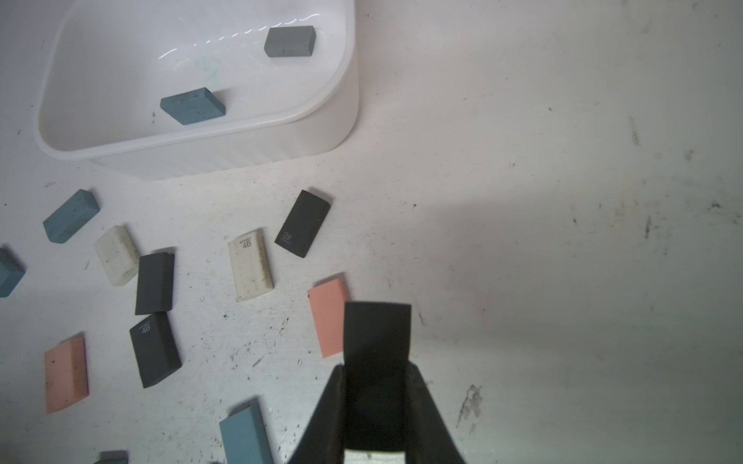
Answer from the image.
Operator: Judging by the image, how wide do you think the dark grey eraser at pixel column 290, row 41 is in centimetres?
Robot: ~2.8 cm
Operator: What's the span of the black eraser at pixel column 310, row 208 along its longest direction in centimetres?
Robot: ~4.4 cm
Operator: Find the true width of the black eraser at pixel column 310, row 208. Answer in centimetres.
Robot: ~2.6 cm
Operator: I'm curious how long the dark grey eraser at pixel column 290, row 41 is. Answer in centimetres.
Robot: ~4.8 cm
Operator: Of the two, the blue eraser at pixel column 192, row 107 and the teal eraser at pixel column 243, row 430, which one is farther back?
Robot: the blue eraser
